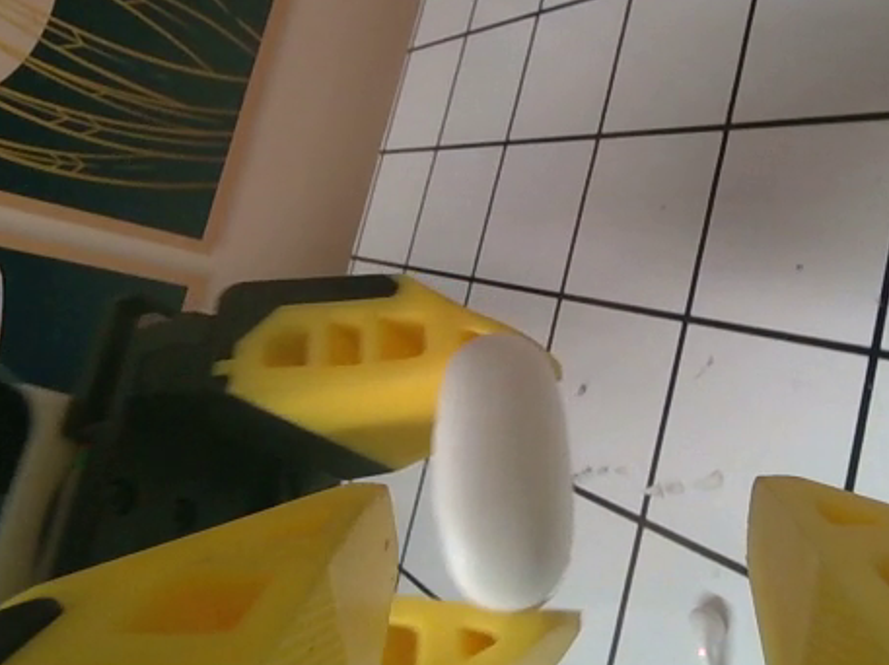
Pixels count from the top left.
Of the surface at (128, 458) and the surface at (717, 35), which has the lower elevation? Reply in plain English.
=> Of the surface at (128, 458) and the surface at (717, 35), the surface at (717, 35) is lower.
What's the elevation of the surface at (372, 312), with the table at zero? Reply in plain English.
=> Measured up from the table, the surface at (372, 312) is at 219mm.
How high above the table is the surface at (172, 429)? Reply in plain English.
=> The surface at (172, 429) is 244mm above the table.
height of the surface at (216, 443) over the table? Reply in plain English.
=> Relative to the table, the height of the surface at (216, 443) is 235mm.
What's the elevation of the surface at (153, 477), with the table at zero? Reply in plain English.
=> Measured up from the table, the surface at (153, 477) is at 247mm.
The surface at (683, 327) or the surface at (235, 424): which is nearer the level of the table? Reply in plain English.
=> Of the surface at (683, 327) and the surface at (235, 424), the surface at (683, 327) is lower.
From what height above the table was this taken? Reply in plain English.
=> The lens's height over the table is 291mm.
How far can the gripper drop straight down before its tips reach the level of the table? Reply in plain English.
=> The fingertips are 225mm off the table.
